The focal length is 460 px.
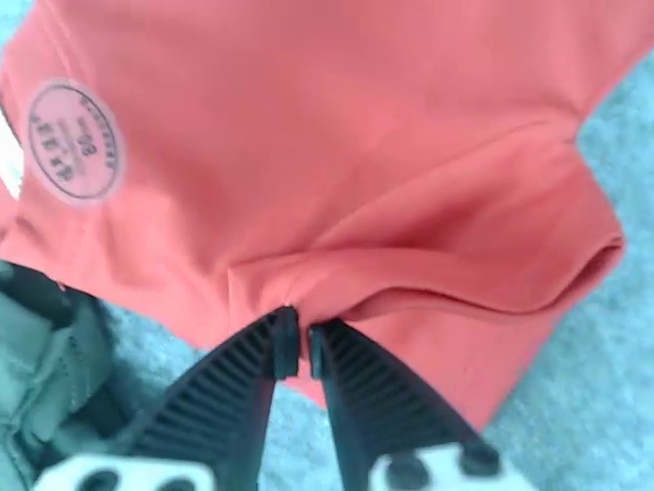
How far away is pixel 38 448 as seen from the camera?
0.510 feet

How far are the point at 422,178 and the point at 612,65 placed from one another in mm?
66

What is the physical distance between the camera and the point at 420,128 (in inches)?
5.69

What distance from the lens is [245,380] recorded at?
0.324 ft

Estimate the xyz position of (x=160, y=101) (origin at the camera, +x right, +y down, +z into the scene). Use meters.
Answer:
(-0.049, -0.043, 0.138)

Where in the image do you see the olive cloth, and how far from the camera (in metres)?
[41,347], 0.151 metres

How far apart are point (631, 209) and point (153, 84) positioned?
0.522 feet

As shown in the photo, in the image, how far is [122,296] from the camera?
0.146 meters

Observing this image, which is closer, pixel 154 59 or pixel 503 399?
pixel 154 59

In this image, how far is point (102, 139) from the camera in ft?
0.438

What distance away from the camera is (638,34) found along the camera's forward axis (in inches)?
5.35

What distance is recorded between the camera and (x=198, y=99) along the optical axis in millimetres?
140

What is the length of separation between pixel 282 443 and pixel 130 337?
0.075 meters

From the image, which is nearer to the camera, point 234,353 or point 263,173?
point 234,353

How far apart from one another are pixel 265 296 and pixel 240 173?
0.039 metres

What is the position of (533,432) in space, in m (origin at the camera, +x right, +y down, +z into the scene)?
(0.081, 0.072, 0.179)

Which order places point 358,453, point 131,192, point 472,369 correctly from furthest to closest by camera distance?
1. point 472,369
2. point 131,192
3. point 358,453

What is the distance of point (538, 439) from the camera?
17.9cm
